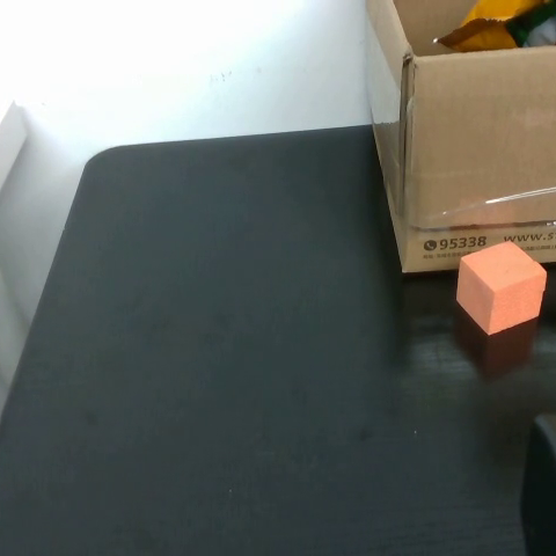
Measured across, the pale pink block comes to 6 centimetres.
